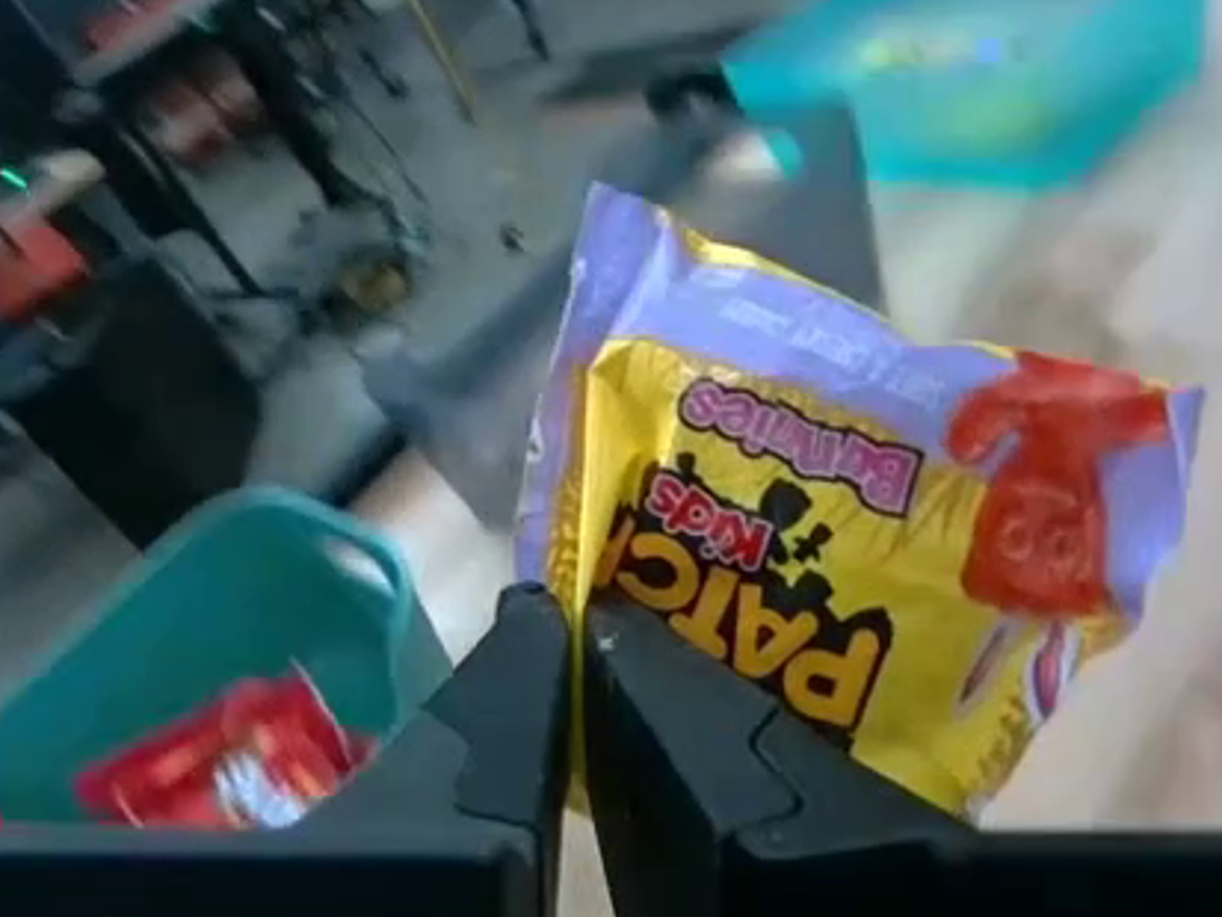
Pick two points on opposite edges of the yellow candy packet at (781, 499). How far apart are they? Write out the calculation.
True span ≈ 6.7 cm
Endpoints: (536, 414), (1131, 621)
Span in pixels = √((1131 - 536)² + (621 - 414)²) = 630 px
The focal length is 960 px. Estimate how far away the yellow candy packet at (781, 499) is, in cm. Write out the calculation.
Distance = focal length × true span / span in pixels = 960 × 6.7 / 630 = 10.2 cm
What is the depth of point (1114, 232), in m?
0.36
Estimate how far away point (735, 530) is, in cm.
10.5
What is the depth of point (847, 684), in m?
0.10
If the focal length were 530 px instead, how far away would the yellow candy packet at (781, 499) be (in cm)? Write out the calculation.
Distance = focal length × true span / span in pixels = 530 × 6.7 / 630 = 5.6 cm
